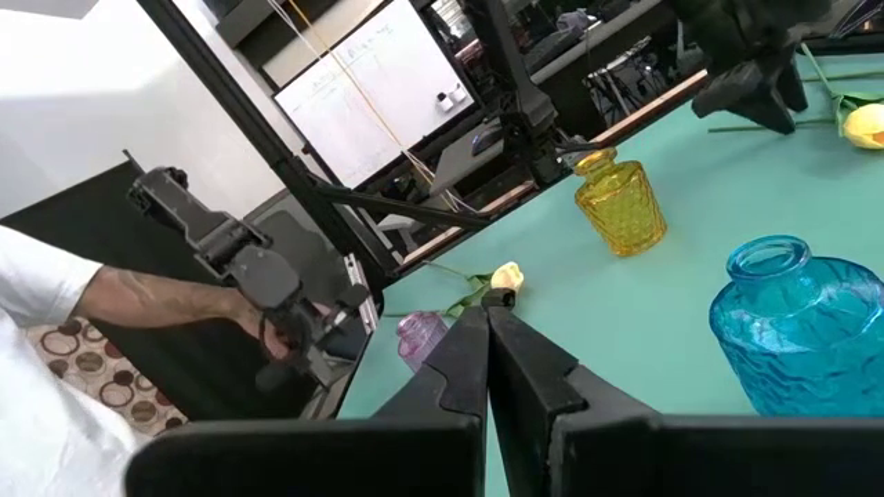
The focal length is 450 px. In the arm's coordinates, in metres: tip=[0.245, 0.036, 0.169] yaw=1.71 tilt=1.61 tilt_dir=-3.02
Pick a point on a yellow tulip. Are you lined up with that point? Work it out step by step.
Yellow tulip: at (863, 123)
Going straight down, the gripper lands: below the picture
Gap right in the picture ≈ 0.283 m
Gap up in the picture ≈ 0.274 m
Picture right, in the arm's axes = (cos(yaw), sin(yaw)) = (cos(1.71), sin(1.71)) = (-0.139, 0.990)
Picture up, in the arm's axes = (-sin(yaw), cos(yaw)) = (-0.990, -0.139)
Move = gap right × picture right + gap up × picture up = 0.283 × (-0.139, 0.990) + 0.274 × (-0.990, -0.139) = (-0.311, 0.242) m
Target = tip + move = (0.245, 0.036) + (-0.311, 0.242) = (-0.066, 0.278) m
Length of the move = √((-0.311)² + 0.242²) = 0.394 m
Lined up (within 0.02 m)? 0.394 ≥ 0.02, so no
